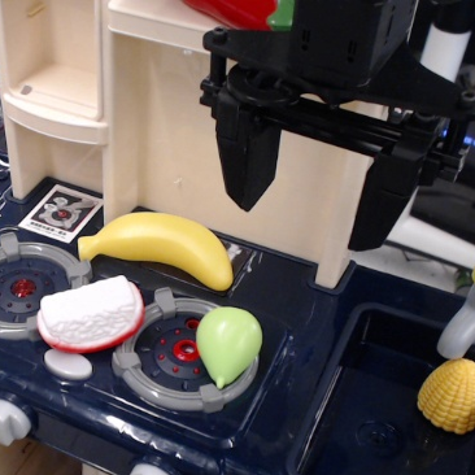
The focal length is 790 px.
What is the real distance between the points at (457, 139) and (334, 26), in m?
0.057
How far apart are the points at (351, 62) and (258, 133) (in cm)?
5.5
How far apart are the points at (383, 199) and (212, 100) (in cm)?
7.7
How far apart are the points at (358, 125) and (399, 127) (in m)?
0.014
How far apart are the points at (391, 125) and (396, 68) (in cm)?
2.0
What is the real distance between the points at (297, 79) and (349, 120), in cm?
2.6
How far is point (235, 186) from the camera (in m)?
0.321
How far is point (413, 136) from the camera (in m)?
0.270
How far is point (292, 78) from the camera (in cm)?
27.5
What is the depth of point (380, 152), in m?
0.282
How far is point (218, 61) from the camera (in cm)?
29.8
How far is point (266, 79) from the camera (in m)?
0.304
